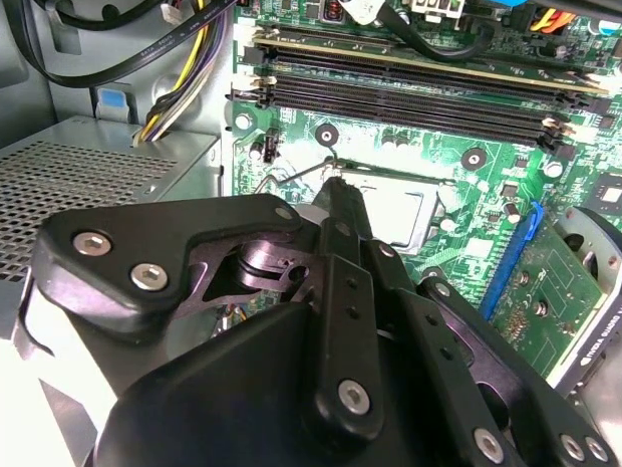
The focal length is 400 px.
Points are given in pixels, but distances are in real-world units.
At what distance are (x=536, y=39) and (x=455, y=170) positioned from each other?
69 millimetres

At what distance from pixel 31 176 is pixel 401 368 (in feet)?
0.537

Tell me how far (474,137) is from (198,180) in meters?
0.137

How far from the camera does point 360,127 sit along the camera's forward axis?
0.198 meters

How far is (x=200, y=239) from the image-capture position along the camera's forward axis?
8.7cm

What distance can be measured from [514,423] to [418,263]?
0.149 metres

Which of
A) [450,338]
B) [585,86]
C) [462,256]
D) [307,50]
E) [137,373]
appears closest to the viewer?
[137,373]

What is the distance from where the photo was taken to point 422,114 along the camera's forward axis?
18.8 cm

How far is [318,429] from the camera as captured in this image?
0.060 metres

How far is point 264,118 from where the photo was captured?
202 millimetres

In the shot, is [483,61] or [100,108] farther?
[100,108]

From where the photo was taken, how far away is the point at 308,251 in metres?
0.116

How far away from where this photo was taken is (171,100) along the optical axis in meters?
0.185

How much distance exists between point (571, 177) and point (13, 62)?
0.931 ft

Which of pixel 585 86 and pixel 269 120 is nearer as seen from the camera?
pixel 585 86

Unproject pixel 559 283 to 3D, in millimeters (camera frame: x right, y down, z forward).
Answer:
(109, 22, 174)

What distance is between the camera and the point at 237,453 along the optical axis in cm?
5.5

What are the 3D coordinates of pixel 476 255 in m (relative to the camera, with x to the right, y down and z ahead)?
(0.095, 0.013, 0.229)

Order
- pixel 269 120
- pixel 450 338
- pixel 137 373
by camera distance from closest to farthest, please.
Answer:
pixel 137 373 < pixel 450 338 < pixel 269 120

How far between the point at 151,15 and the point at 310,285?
0.171 meters

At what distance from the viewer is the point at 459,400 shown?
0.072 meters

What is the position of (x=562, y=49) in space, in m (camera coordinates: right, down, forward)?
(0.100, -0.073, 0.156)

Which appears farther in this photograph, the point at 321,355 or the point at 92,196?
the point at 92,196
